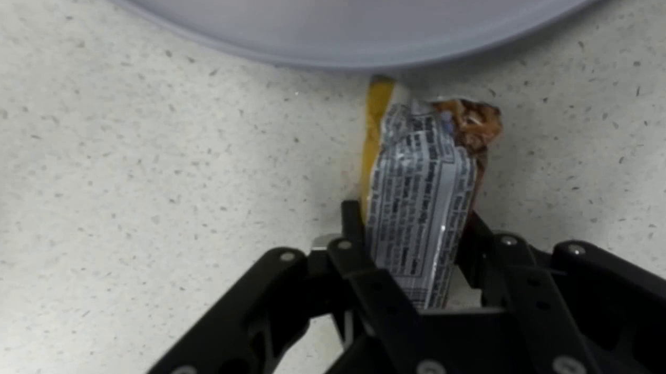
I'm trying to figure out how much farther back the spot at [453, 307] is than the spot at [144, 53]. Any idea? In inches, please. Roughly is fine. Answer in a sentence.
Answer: Subtracting the depth of the spot at [144, 53] from that of the spot at [453, 307] gives 2 in.
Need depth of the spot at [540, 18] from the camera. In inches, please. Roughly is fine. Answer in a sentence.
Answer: The spot at [540, 18] is at a depth of 5 in.
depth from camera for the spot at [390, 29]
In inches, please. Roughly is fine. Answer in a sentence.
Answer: The camera is separated from the spot at [390, 29] by 5 in.
